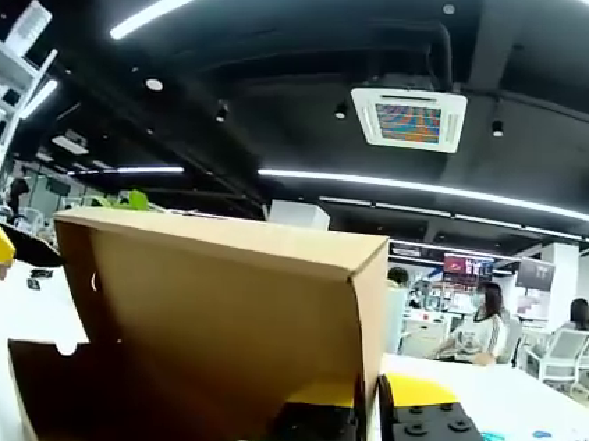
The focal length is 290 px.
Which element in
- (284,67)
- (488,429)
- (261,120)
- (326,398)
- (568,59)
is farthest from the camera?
(261,120)

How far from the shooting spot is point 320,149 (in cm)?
382.2

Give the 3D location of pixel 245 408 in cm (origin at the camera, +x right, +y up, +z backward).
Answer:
(-3.2, -9.9, -13.4)

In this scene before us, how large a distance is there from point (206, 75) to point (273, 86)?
2.521ft

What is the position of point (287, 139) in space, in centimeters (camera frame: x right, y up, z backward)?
(-11.9, 105.7, -377.5)

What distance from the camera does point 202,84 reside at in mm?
2958

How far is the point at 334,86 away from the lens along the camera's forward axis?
103.61 inches

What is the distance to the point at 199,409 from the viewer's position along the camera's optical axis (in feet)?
0.50

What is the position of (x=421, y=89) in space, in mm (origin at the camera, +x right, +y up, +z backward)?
(962, 1087, -2045)

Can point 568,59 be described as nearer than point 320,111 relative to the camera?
Yes

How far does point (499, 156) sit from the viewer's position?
9.321 ft

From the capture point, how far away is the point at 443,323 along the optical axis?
2283 millimetres

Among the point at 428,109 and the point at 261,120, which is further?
the point at 261,120

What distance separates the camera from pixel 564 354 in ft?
5.16

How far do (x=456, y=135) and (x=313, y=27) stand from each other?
161.3cm

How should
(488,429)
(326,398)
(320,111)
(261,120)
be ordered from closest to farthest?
(326,398)
(488,429)
(320,111)
(261,120)

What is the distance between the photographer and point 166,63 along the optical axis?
8.734ft

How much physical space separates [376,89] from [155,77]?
2.54m

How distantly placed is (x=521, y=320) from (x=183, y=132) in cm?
522.9

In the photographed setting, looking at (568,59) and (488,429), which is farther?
(568,59)

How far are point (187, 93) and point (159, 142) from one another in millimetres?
1483

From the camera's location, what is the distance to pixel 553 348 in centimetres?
162.3

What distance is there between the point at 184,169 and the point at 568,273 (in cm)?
767.3
